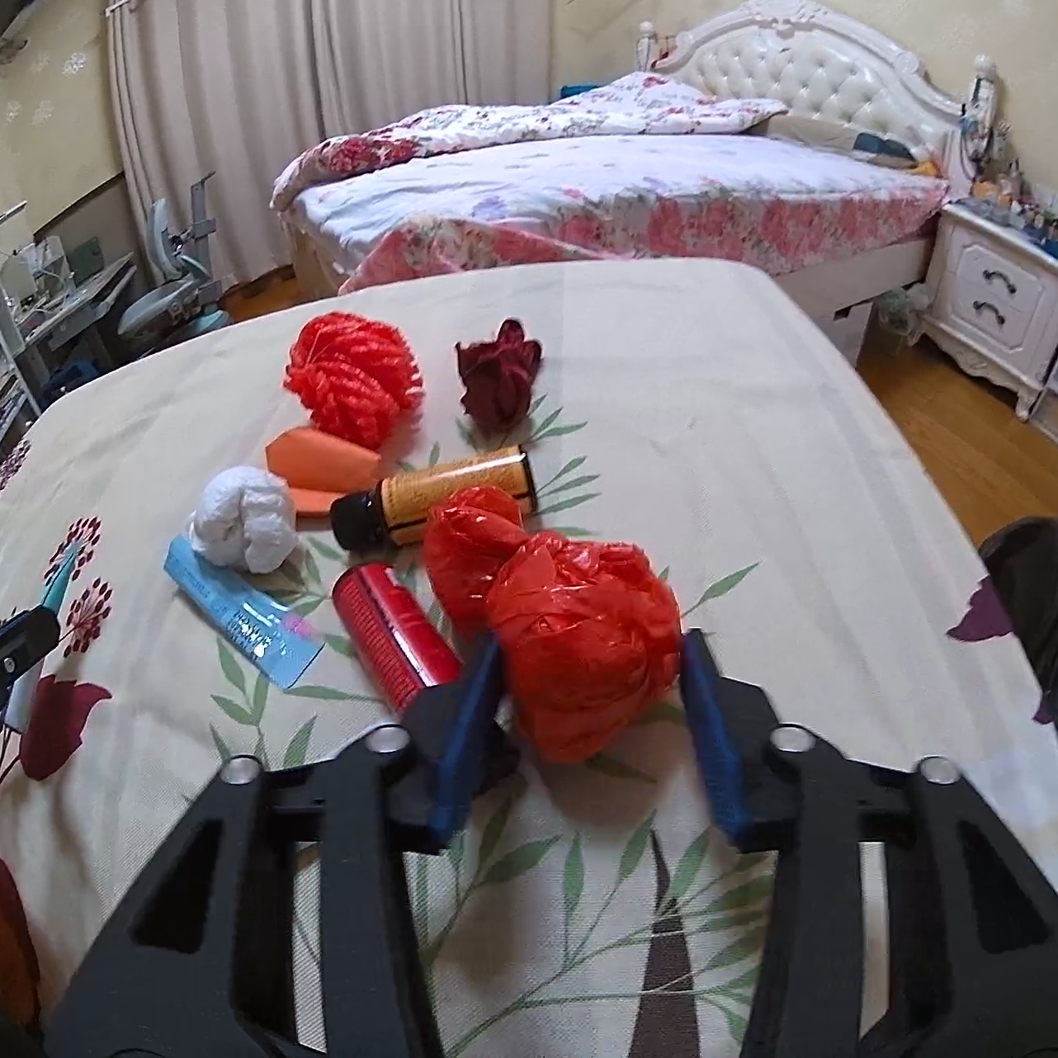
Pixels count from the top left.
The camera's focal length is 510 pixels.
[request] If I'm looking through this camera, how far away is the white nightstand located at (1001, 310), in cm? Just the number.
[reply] 110.6
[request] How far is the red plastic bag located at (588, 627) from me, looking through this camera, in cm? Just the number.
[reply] 9.5
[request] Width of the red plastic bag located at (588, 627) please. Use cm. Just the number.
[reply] 3.7
